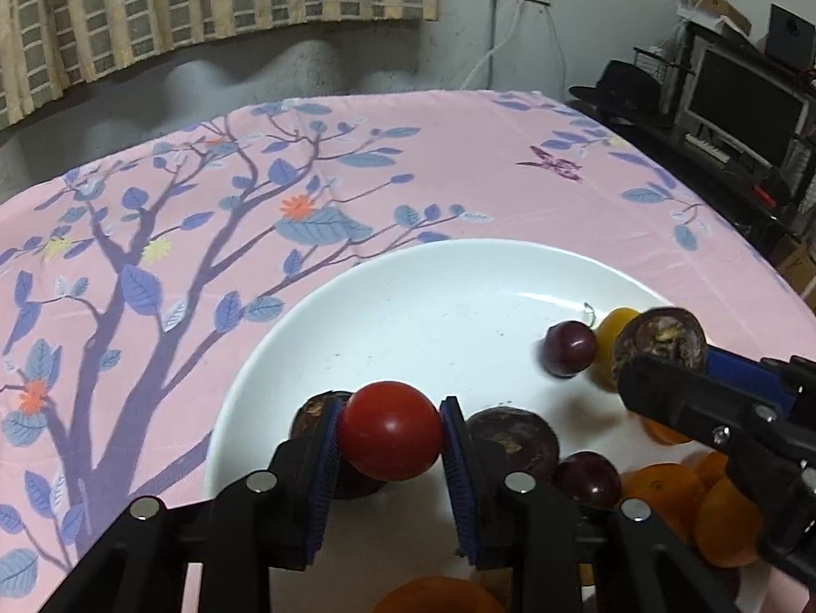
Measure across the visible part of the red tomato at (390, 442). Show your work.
Physical span ≈ 2.9 cm
Edge pixels: (390, 381), (390, 481)
Span in pixels = 481 - 381 = 100 px
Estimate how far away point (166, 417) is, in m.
0.165
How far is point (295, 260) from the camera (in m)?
0.242
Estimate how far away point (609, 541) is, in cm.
6.3
